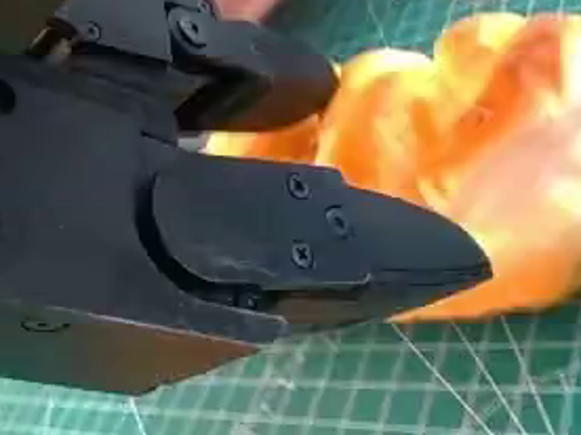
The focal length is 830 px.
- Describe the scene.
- A black gripper with visible screws reaches in from the left over a green surface marked with pale grid lines. Beside its fingers on the right is a blurry, lumpy orange and whitish object, which is too unclear to identify.
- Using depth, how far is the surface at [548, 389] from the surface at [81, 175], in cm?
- 11.3 centimetres
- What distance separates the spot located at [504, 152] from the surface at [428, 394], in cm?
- 5.4 centimetres
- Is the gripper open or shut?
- The gripper is open, with a gap between its two fingers.
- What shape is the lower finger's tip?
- It tapers to a point, with a curved upper edge.
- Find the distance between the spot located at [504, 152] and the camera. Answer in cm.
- 15.2 centimetres
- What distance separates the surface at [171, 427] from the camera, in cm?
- 21.7 centimetres
